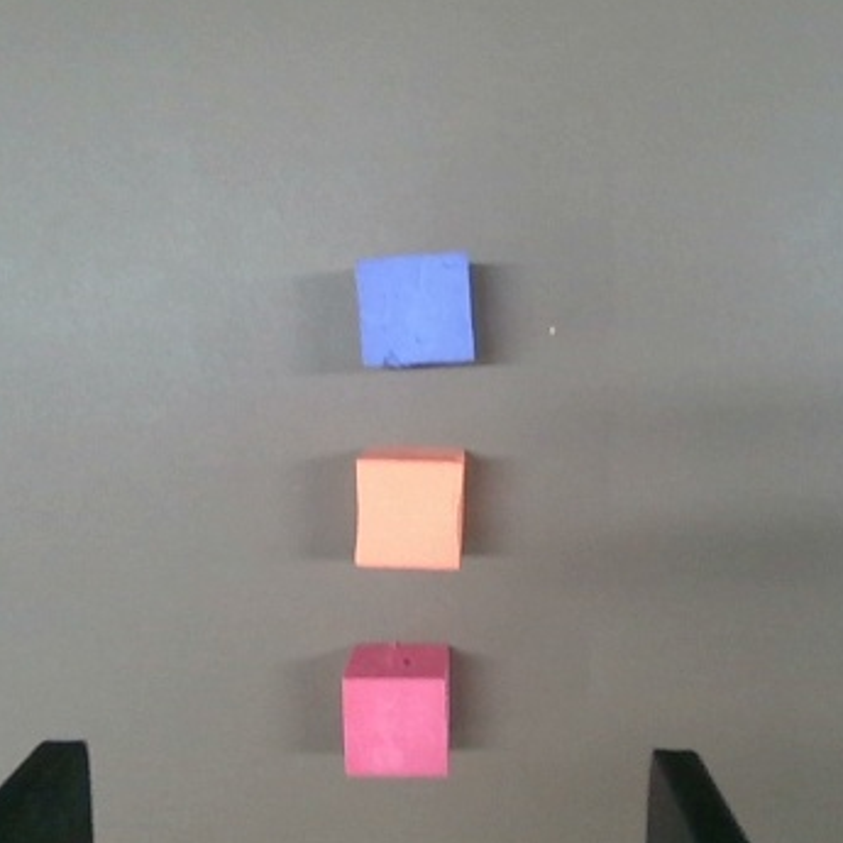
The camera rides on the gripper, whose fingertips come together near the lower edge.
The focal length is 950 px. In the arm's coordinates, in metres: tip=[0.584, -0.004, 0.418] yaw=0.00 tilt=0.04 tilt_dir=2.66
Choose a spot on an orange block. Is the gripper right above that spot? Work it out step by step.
Orange block: at (409, 485)
Where the gripper would land: (436, 512)
Error right in the image ≈ -0.015 m
Error up in the image ≈ 0.015 m
Image right, in the arm's axes = (cos(yaw), sin(yaw)) = (cos(0.00), sin(0.00)) = (1.000, 0.000)
Image up, in the arm's axes = (-sin(yaw), cos(yaw)) = (0.000, 1.000)
Move = error right × image right + error up × image up = -0.015 × (1.000, 0.000) + 0.015 × (0.000, 1.000) = (-0.015, 0.015) m
Goal = tip + move = (0.584, -0.004) + (-0.015, 0.015) = (0.569, 0.011) m
Distance to move = √((-0.015)² + 0.015²) = 0.021 m
Lined up (within 0.02 m)? 0.021 ≥ 0.02, so no
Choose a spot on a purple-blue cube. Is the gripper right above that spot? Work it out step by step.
Purple-blue cube: at (414, 299)
Where the gripper would land: (436, 512)
Error right in the image ≈ -0.011 m
Error up in the image ≈ 0.117 m
Image right, in the arm's axes = (cos(yaw), sin(yaw)) = (cos(0.00), sin(0.00)) = (1.000, 0.000)
Image up, in the arm's axes = (-sin(yaw), cos(yaw)) = (0.000, 1.000)
Move = error right × image right + error up × image up = -0.011 × (1.000, 0.000) + 0.117 × (0.000, 1.000) = (-0.011, 0.117) m
Goal = tip + move = (0.584, -0.004) + (-0.011, 0.117) = (0.573, 0.113) m
Distance to move = √((-0.011)² + 0.117²) = 0.118 m
Lined up (within 0.02 m)? 0.118 ≥ 0.02, so no
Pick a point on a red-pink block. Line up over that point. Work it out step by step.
Red-pink block: at (392, 680)
Where the gripper would land: (436, 512)
Error right in the image ≈ -0.028 m
Error up in the image ≈ -0.098 m
Image right, in the arm's axes = (cos(yaw), sin(yaw)) = (cos(0.00), sin(0.00)) = (1.000, 0.000)
Image up, in the arm's axes = (-sin(yaw), cos(yaw)) = (0.000, 1.000)
Move = error right × image right + error up × image up = -0.028 × (1.000, 0.000) + (-0.098) × (0.000, 1.000) = (-0.028, -0.098) m
Goal = tip + move = (0.584, -0.004) + (-0.028, -0.098) = (0.556, -0.102) m
Distance to move = √((-0.028)² + (-0.098)²) = 0.102 m
Lined up to begin with (within 0.02 m)? 0.102 ≥ 0.02, so no
